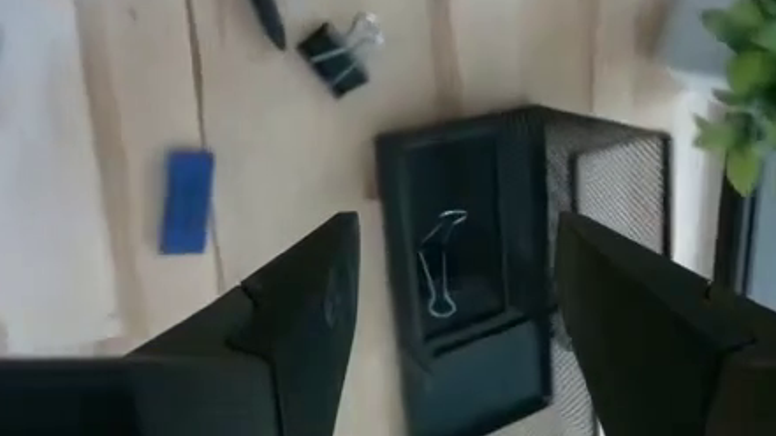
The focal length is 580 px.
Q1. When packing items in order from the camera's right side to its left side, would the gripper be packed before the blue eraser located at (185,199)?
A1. yes

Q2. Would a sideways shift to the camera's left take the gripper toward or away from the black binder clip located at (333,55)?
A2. toward

